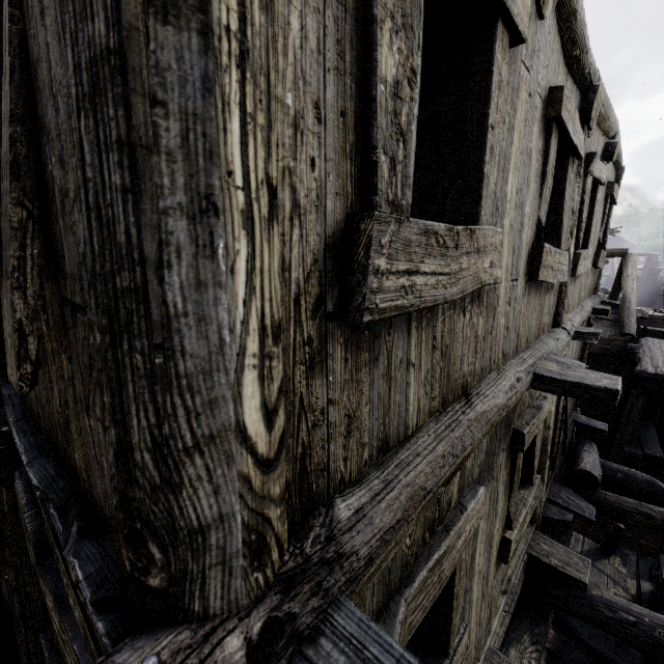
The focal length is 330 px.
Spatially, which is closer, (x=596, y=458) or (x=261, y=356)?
(x=261, y=356)

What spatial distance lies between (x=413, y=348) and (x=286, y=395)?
0.68m

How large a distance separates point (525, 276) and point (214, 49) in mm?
2702

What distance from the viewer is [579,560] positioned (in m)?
4.14

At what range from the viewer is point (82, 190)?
0.61 metres

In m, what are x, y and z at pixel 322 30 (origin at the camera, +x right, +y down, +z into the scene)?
(-0.02, -0.73, 0.80)

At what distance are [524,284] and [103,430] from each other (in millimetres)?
2850

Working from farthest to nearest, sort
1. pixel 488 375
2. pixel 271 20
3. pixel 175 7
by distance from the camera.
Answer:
pixel 488 375
pixel 271 20
pixel 175 7

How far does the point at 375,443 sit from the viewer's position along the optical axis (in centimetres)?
122

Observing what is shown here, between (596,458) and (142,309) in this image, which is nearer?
(142,309)

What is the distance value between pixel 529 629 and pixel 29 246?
5886 mm

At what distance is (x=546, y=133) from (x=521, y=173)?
2.37 feet

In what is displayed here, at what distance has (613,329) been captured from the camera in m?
12.9

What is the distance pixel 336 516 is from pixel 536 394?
11.7 feet

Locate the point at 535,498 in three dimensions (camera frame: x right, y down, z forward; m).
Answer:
(2.44, 1.99, 3.97)

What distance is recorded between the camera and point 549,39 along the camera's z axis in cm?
232

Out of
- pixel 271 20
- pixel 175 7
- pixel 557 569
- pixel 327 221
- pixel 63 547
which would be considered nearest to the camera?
pixel 175 7

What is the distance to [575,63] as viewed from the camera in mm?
2957

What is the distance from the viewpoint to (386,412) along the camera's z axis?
125 centimetres

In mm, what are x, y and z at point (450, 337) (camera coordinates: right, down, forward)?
(589, 28, 1647)

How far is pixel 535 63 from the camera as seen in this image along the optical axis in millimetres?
2127

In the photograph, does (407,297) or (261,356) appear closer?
(261,356)

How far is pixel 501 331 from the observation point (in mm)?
2289
